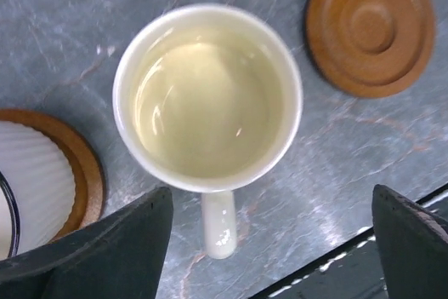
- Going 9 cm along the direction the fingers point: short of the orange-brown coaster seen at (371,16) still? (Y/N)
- Y.
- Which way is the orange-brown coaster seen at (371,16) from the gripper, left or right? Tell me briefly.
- For the orange-brown coaster seen at (371,16), it's right.
